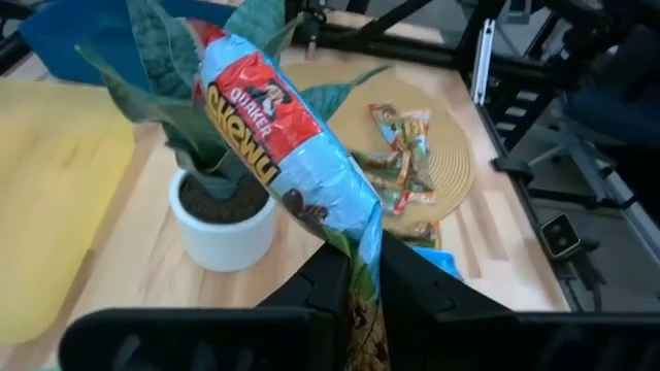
(1) What's the distance to pixel column 202, row 43 from the camera position, in centimeters?
Solution: 10.5 centimeters
(2) What's the z-distance of pixel column 201, row 46 from the camera, in centimeters?
Solution: 10.5 centimeters
(3) Check which of pixel column 546, row 86 and pixel column 67, row 143 is farther from the camera.
Solution: pixel column 546, row 86
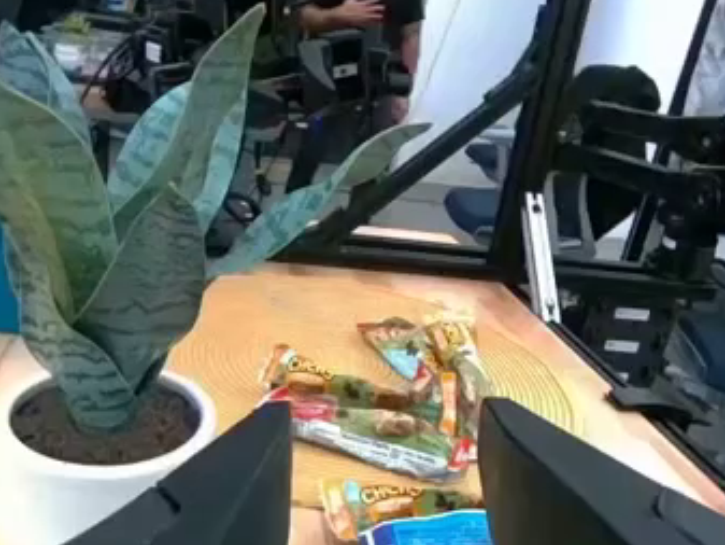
(4) What's the distance to pixel column 80, row 169 from the camera position, in centimeters?
Solution: 23.8 centimeters
(5) What's the z-distance of pixel column 291, row 306 from the camera, in centimeters?
Solution: 63.9 centimeters
(6) Check which of pixel column 489, row 63 and pixel column 87, row 485 is farther from the camera.
Solution: pixel column 489, row 63
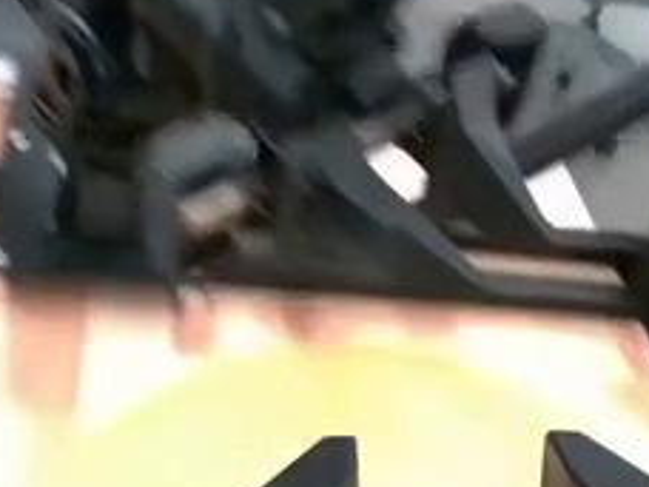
(7) What's the distance to pixel column 61, row 186 from the camera position, in centimeters?
Solution: 52.1 centimeters
(8) What's the z-distance of pixel column 508, row 49 from the camera, in centimeters?
Solution: 38.2 centimeters
(9) Check which of pixel column 465, row 462 and pixel column 402, row 249 is farther from the camera.
Solution: pixel column 465, row 462
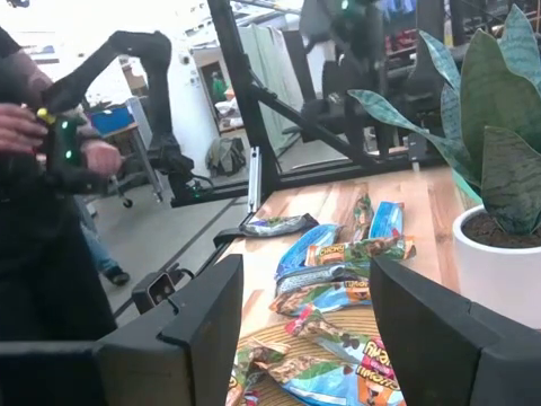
(10) What's the distance to pixel column 197, row 142 from the camera position, in centimeters?
Solution: 476.5 centimeters
(11) What's the z-distance of pixel column 125, row 241 from the camera, in centimeters?
Solution: 322.7 centimeters
(12) Check which of pixel column 212, row 197 and pixel column 511, row 324 is farther from the camera.
Solution: pixel column 212, row 197
